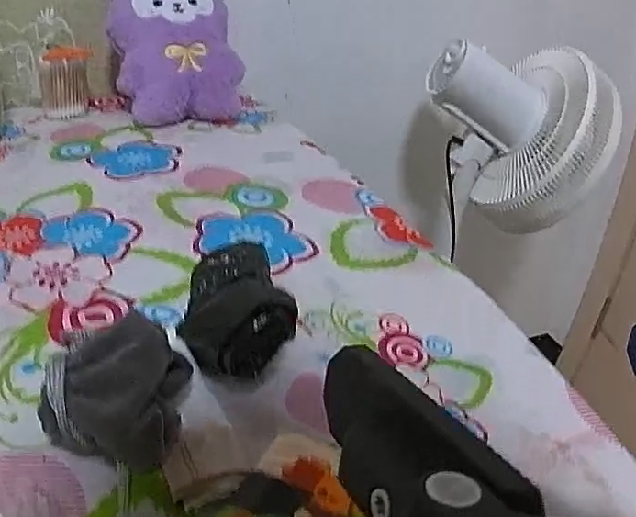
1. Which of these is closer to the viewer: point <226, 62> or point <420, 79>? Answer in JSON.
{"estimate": "point <226, 62>"}
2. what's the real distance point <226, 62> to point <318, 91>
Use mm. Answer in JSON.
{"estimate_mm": 238}
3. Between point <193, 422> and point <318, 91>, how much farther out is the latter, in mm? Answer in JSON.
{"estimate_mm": 577}
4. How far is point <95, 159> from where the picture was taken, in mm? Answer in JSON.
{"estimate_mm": 471}
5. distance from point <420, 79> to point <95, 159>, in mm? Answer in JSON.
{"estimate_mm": 562}
